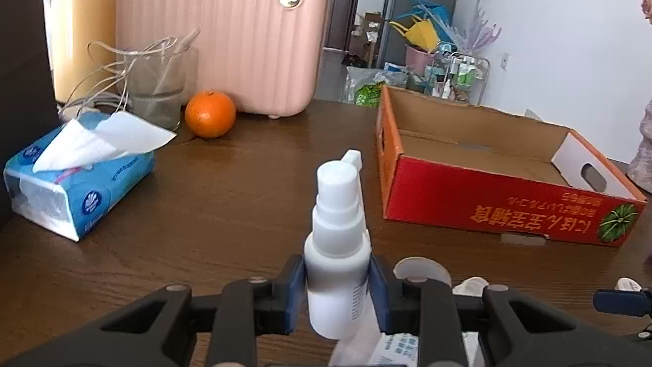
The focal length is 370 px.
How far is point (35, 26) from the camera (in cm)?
27.0
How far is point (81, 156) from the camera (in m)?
0.241
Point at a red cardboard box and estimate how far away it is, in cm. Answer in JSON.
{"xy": [538, 197], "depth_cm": 32.9}
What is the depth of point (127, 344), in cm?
6.1
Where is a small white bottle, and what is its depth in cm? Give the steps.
Position in the image: (336, 253)
Endpoints: (304, 248), (370, 243)
Apparent size = sqrt((370 - 304)^2 + (248 - 243)^2) = 66 px
Actual size: about 2.5 cm
Distance = focal length * actual size / apparent size = 370 * 2.5 / 66 = 14.0 cm
